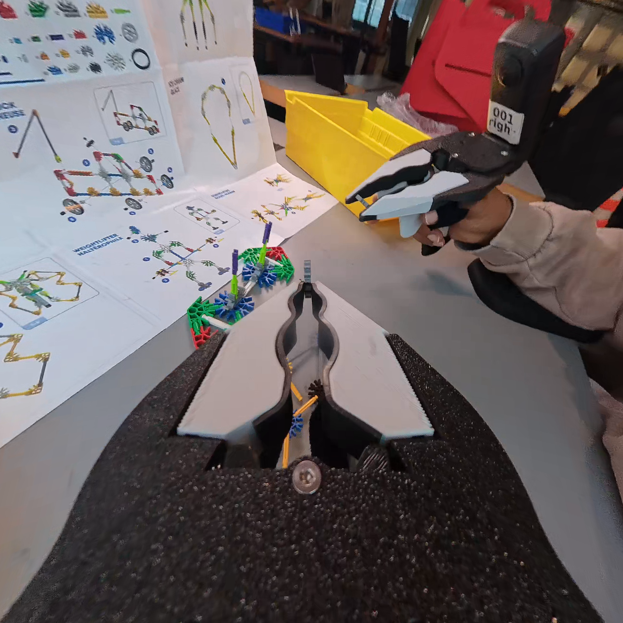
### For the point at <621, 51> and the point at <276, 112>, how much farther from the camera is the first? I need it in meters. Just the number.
3.31

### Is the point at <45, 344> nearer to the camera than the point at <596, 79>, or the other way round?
point at <45, 344>

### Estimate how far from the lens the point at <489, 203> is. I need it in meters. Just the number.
0.27

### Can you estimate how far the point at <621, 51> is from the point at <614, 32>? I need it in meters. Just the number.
0.30

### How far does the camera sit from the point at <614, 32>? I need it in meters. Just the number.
3.97

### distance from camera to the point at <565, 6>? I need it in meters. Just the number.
3.97

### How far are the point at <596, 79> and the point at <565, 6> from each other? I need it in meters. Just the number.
1.19

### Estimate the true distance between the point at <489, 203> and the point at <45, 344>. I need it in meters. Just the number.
0.42

